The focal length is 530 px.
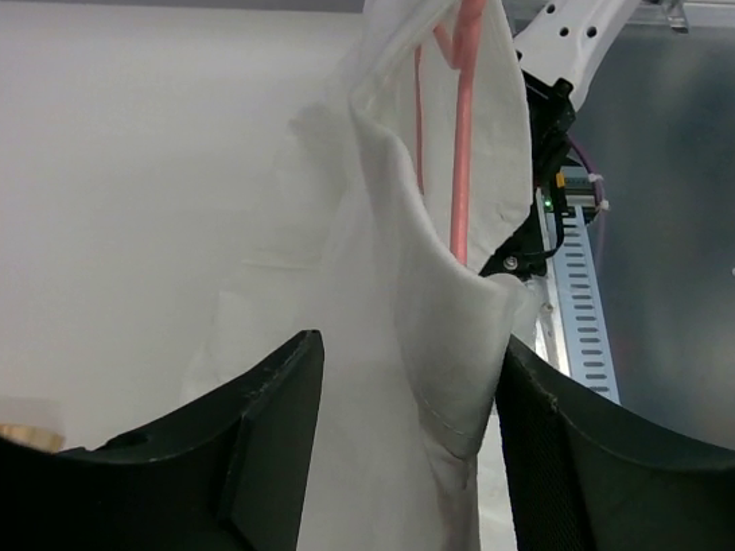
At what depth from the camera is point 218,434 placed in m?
0.079

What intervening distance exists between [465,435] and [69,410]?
40.5cm

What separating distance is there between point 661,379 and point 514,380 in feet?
1.314

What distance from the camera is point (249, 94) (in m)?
0.581

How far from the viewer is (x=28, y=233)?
50.4cm

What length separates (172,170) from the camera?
53.6 cm

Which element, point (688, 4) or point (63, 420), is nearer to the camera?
point (63, 420)

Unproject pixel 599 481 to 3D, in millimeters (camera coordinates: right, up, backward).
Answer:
(29, -26, -64)

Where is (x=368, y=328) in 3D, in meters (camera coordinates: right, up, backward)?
(0.001, -0.045, -0.451)

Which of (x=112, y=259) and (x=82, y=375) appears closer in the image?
(x=82, y=375)

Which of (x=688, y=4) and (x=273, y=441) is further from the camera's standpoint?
(x=688, y=4)

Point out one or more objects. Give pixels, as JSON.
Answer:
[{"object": "thin pink wire hanger", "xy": [466, 128]}]

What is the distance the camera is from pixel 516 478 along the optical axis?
4.61 inches

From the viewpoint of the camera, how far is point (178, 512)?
6.2 centimetres

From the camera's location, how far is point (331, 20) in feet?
2.086

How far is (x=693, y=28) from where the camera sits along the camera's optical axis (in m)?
0.639

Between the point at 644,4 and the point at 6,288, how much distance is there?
0.790 m

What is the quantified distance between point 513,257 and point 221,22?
44.6 cm
